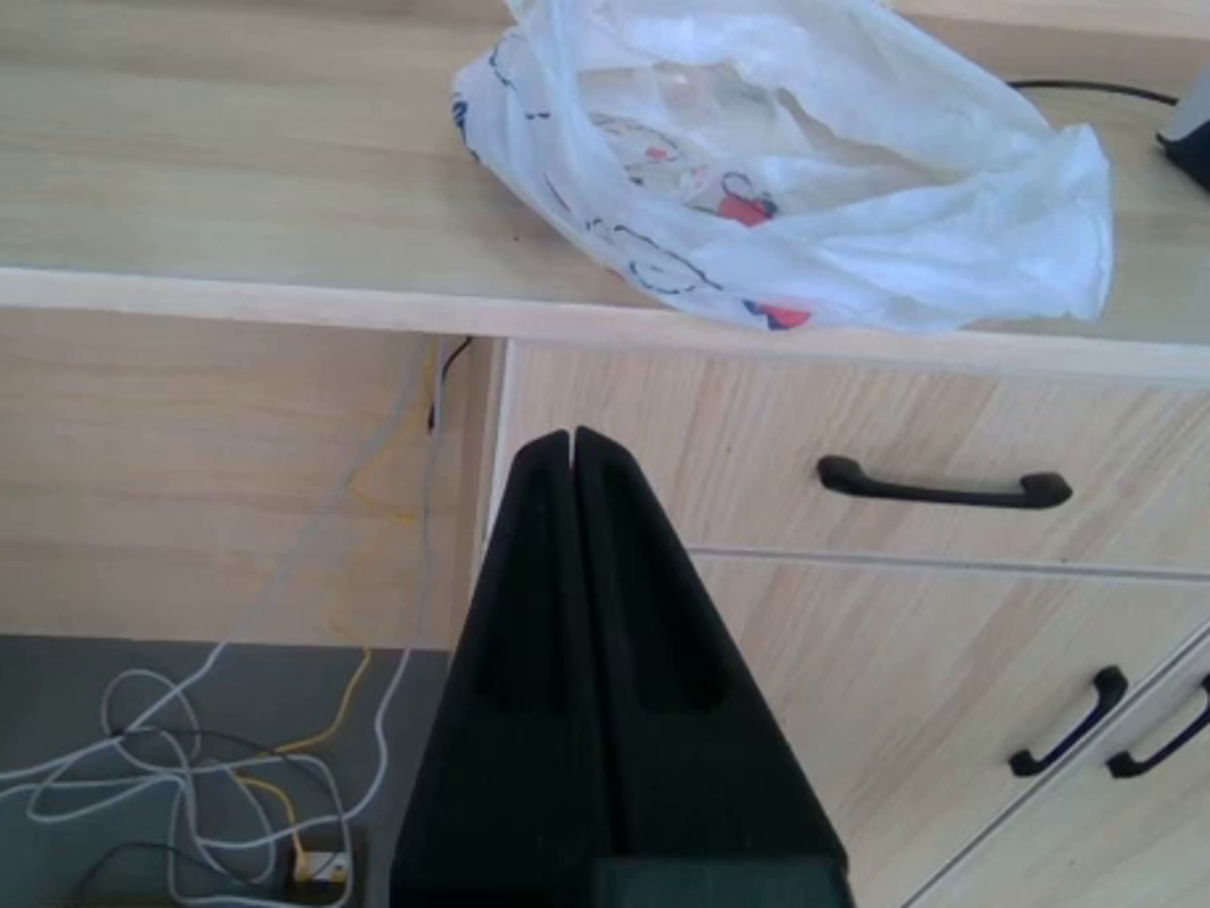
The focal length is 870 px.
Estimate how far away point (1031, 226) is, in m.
0.308
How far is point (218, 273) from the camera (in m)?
0.351
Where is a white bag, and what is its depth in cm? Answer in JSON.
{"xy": [761, 146], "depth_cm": 48.3}
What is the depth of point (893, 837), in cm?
71.1
